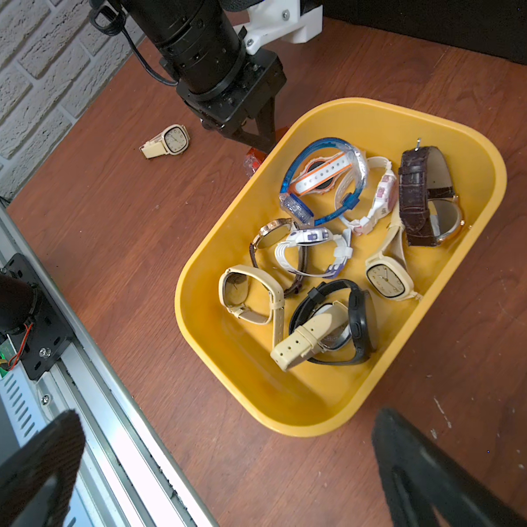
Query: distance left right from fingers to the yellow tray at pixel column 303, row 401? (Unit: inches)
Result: Probably 2.2 inches to the right.
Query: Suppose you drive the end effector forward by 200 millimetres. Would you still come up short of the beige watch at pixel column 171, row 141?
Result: yes
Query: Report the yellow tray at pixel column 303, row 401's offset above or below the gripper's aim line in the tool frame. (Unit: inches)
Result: Move the gripper 4.6 inches down.
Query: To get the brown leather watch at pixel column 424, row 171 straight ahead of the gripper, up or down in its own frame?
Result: You'd move up.
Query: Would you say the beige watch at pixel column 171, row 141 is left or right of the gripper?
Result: left
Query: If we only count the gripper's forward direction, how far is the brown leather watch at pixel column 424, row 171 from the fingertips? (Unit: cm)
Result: 15.4 centimetres in the pointing direction.
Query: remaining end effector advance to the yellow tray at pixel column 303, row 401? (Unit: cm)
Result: 10.5 centimetres from the fingertips.
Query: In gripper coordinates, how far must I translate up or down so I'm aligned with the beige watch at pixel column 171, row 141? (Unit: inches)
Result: It's 1.7 inches up.
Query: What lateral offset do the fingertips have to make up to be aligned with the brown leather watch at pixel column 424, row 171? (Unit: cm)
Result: Just about 13.6 centimetres to the right.
